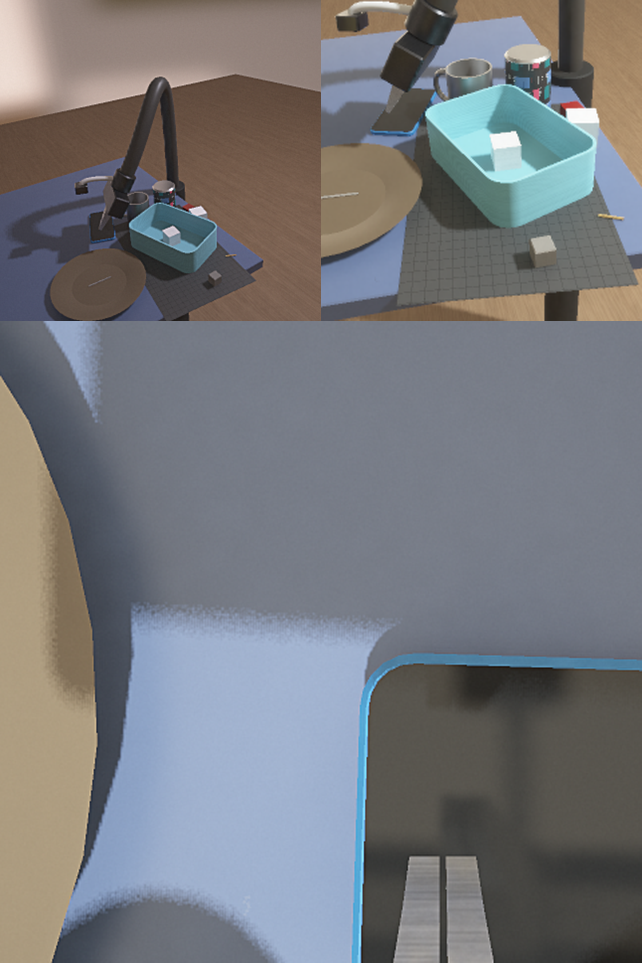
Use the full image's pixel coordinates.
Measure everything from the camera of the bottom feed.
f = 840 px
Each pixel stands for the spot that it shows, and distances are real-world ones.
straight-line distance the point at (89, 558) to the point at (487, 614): 8.5 cm.
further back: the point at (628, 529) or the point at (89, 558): The point at (89, 558).
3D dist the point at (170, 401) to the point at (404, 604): 6.6 cm.
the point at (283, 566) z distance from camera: 17.6 cm.
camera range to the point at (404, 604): 17.0 cm.
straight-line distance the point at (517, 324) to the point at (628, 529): 4.7 cm.
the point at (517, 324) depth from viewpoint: 16.6 cm.
